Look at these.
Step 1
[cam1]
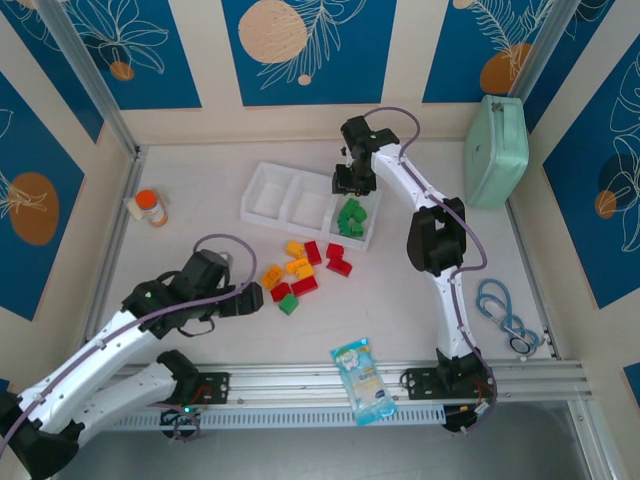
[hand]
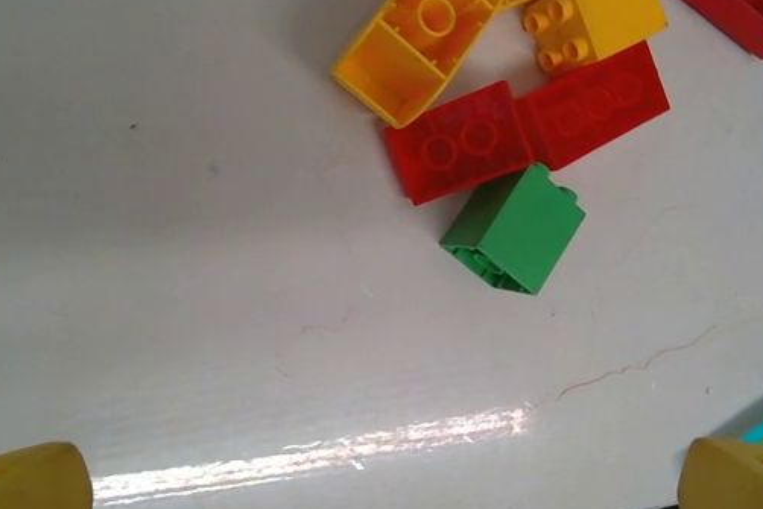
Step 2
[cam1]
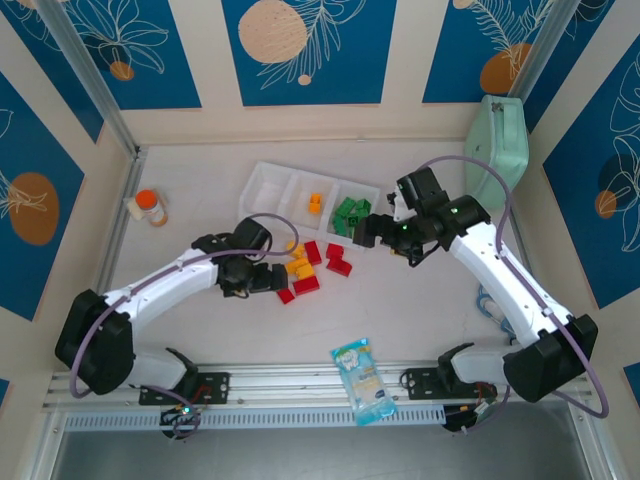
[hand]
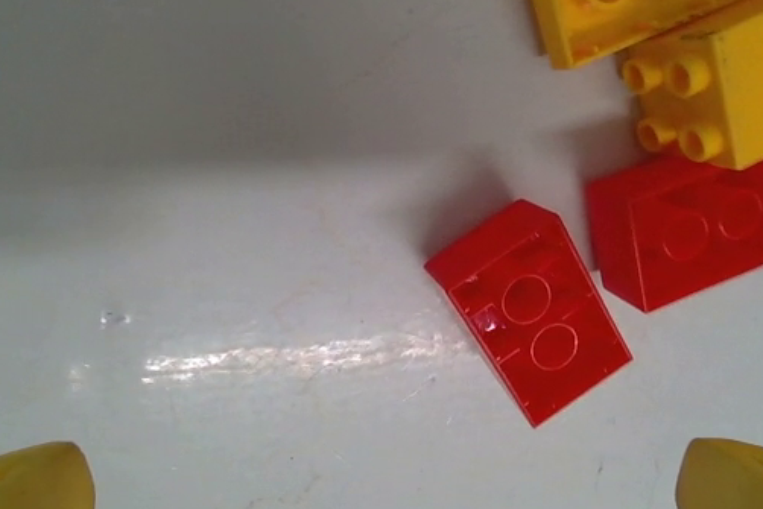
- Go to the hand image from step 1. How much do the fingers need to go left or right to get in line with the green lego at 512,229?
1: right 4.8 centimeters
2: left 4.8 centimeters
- 1
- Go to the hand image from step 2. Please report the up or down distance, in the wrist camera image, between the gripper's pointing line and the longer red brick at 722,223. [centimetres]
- Up 1.3 centimeters
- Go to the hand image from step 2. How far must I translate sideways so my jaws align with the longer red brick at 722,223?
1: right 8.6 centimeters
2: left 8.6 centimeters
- 1
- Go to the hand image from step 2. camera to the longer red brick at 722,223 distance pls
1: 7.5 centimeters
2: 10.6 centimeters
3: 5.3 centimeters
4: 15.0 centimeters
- 4
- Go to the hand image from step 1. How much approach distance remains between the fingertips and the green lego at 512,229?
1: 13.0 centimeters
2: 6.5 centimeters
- 1
